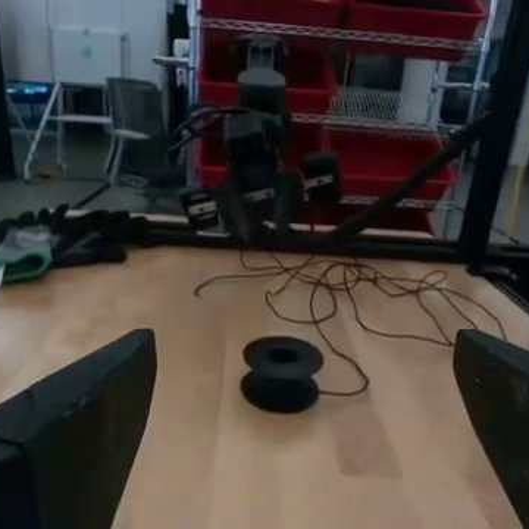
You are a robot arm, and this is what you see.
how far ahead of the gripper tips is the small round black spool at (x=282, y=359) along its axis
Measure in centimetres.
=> about 26.6 cm
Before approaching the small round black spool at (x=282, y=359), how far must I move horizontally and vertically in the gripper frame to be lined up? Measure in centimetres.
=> right by 0.5 cm, then down by 16.0 cm
